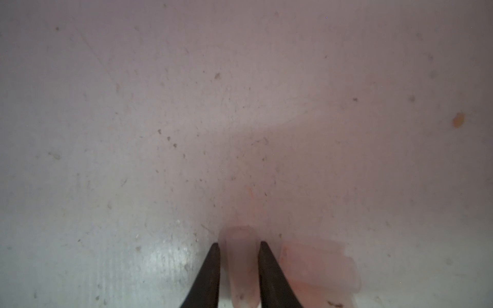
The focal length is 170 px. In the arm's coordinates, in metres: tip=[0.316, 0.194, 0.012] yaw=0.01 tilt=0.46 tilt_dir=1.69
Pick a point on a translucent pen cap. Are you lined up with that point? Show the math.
Translucent pen cap: pixel (241, 266)
Spot straight below the gripper: (234, 249)
Gap right in the image ≈ 0.004 m
Gap up in the image ≈ -0.009 m
Image right, in the arm's axes = (cos(yaw), sin(yaw)) = (cos(0.01), sin(0.01)) = (1.000, 0.010)
Image up, in the arm's axes = (-sin(yaw), cos(yaw)) = (-0.010, 1.000)
Move = gap right × image right + gap up × image up = 0.004 × (1.000, 0.010) + (-0.009) × (-0.010, 1.000) = (0.004, -0.009) m
Goal = tip + move = (0.316, 0.194) + (0.004, -0.009) = (0.320, 0.185) m
Length of the move = √(0.004² + (-0.009)²) = 0.010 m
Lined up (within 0.02 m)? 0.010 < 0.02, so yes
